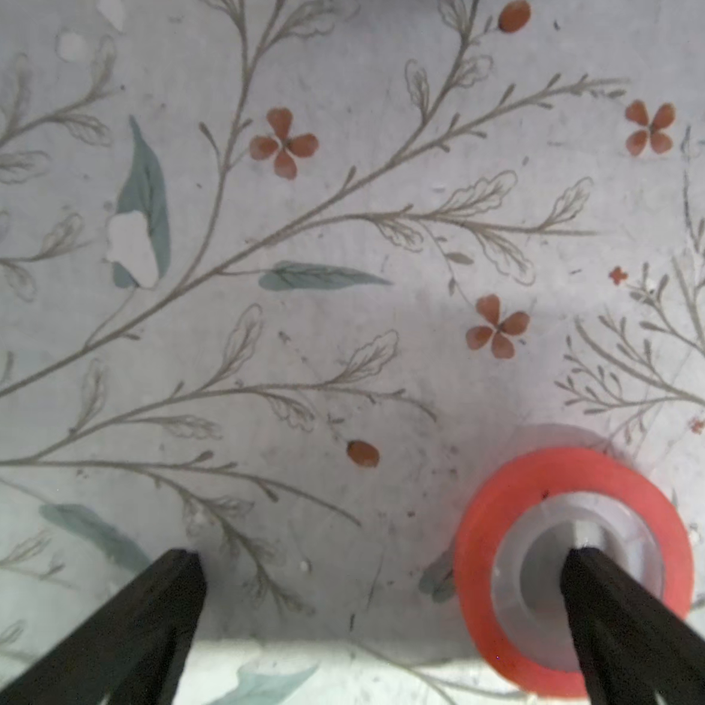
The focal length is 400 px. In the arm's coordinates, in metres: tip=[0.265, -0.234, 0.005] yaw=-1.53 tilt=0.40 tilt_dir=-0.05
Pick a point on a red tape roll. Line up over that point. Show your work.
Red tape roll: at (571, 478)
Going straight down, the gripper lands at: (393, 568)
Offset right in the picture ≈ 0.041 m
Offset up in the picture ≈ 0.021 m
Picture right, in the arm's axes = (cos(yaw), sin(yaw)) = (cos(-1.53), sin(-1.53)) = (0.041, -0.999)
Picture up, in the arm's axes = (-sin(yaw), cos(yaw)) = (0.999, 0.041)
Move = offset right × picture right + offset up × picture up = 0.041 × (0.041, -0.999) + 0.021 × (0.999, 0.041) = (0.023, -0.040) m
New position = tip + move = (0.265, -0.234) + (0.023, -0.040) = (0.288, -0.274) m
Length of the move = √(0.023² + (-0.040)²) = 0.046 m
Lined up before moving (within 0.02 m)? 0.046 ≥ 0.02, so no
